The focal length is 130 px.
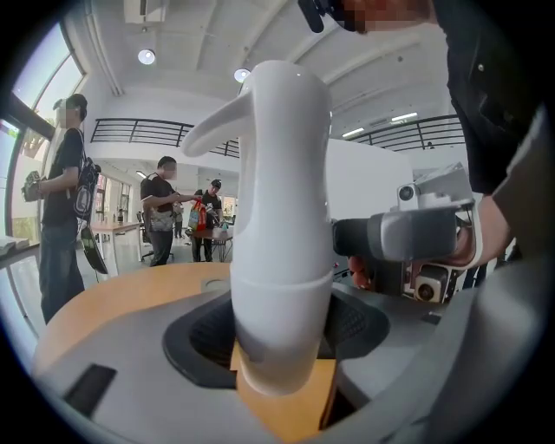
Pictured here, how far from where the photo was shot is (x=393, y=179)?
1.894 m

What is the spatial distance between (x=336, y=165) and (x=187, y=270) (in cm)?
342.1

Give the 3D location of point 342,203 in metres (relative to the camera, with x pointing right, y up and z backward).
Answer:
(1.505, 0.349, -2.822)

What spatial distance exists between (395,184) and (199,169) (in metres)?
6.132

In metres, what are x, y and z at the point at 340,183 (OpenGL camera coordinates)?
(1.497, 0.829, -2.851)

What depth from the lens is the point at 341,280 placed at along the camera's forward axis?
0.907 meters

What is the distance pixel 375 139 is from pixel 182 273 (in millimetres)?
6151

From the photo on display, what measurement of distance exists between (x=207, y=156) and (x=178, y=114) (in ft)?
7.362

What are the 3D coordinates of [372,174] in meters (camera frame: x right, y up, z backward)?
(1.932, 0.886, -2.225)

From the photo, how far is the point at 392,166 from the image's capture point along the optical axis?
1.887 m

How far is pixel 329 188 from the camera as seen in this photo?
122.22 inches

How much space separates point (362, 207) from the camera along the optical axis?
2406 mm

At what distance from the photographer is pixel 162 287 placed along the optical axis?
1.616 feet

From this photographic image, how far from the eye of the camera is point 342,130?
23.234 feet

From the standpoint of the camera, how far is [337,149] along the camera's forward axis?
2.846m

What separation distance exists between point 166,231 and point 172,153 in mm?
4011

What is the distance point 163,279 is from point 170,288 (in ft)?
0.365

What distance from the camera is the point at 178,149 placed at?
147.12 inches
